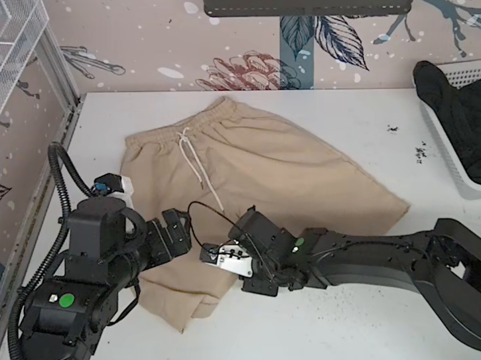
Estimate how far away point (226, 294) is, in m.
0.890
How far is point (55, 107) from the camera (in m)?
1.227
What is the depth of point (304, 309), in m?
0.879
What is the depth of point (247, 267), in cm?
82.3
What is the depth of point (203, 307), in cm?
83.2
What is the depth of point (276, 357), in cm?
82.9
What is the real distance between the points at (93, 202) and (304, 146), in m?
0.600
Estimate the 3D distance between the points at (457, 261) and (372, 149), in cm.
56.0
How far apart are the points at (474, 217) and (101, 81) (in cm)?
94.0
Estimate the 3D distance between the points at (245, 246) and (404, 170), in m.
0.479
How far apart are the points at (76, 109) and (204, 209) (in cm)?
71.0
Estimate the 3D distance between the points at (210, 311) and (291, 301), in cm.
14.8
